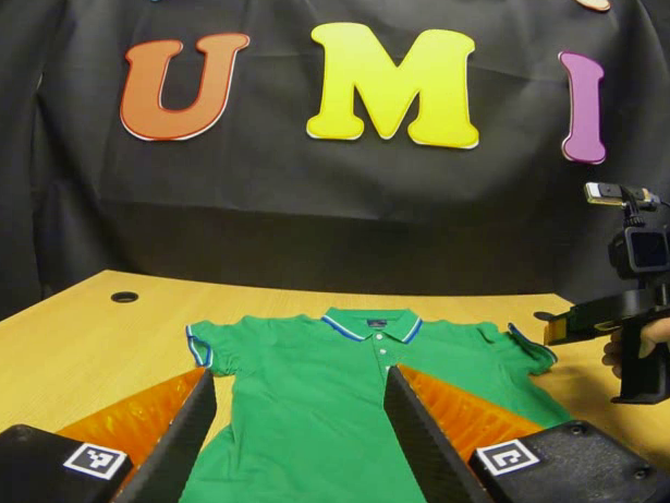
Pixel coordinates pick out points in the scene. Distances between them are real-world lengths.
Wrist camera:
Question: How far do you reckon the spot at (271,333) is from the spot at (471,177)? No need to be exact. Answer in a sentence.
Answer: I'd say 0.48 m.

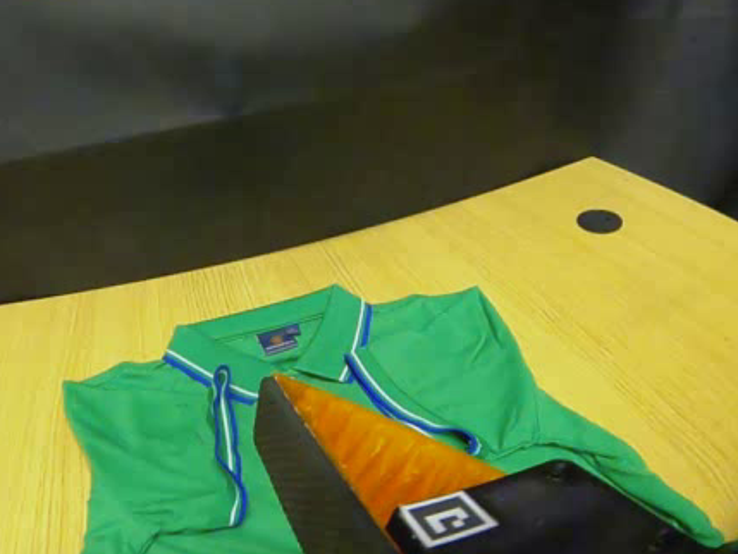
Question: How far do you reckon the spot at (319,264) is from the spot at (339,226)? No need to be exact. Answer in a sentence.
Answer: I'd say 0.05 m.

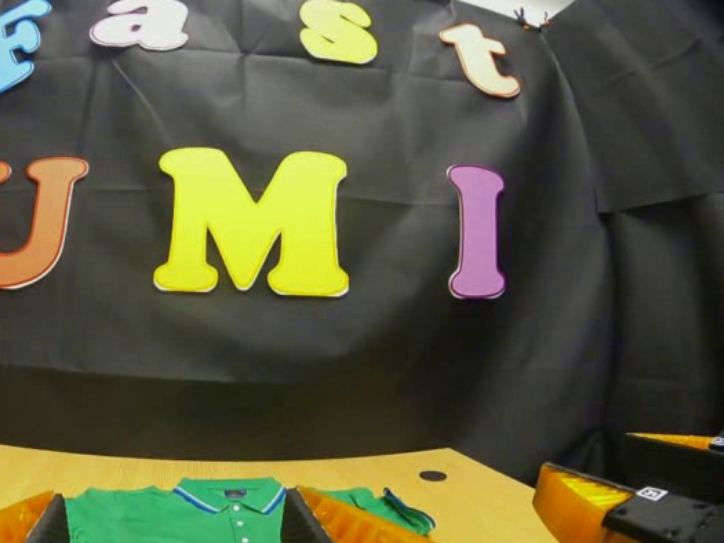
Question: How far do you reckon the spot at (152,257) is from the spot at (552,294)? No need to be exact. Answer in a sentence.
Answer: I'd say 0.77 m.

